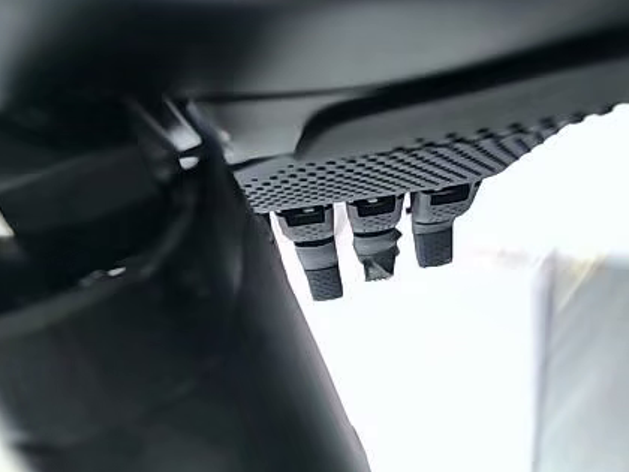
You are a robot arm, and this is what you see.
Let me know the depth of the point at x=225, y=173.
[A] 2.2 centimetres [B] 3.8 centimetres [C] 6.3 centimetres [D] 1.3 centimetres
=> [C] 6.3 centimetres
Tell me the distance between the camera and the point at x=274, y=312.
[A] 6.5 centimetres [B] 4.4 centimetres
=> [A] 6.5 centimetres
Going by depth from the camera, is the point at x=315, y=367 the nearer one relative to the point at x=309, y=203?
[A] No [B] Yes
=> [B] Yes
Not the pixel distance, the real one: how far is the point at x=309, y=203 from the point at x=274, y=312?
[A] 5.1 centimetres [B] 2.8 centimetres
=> [A] 5.1 centimetres
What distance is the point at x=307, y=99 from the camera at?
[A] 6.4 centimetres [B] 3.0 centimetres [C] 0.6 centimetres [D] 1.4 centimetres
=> [A] 6.4 centimetres
